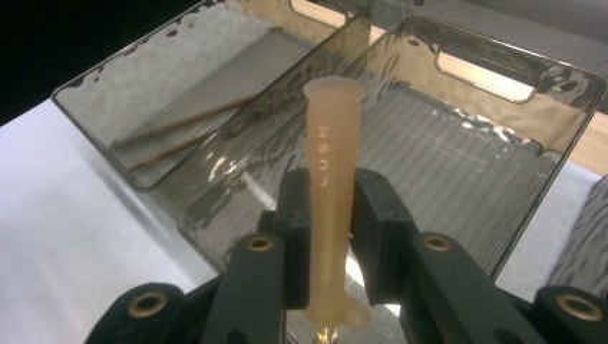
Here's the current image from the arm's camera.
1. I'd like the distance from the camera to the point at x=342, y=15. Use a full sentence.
The point at x=342, y=15 has a depth from the camera of 341 millimetres.
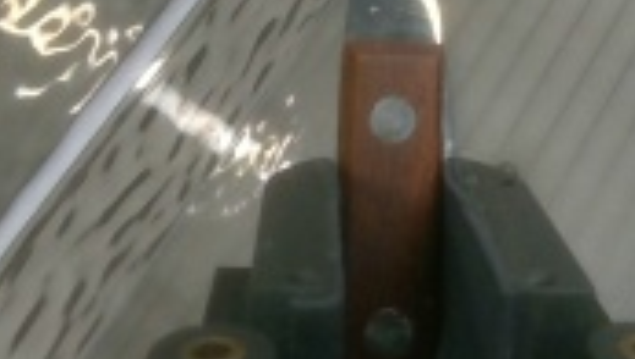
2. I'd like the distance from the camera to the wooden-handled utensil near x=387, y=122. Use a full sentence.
The wooden-handled utensil near x=387, y=122 has a depth from the camera of 86 millimetres.
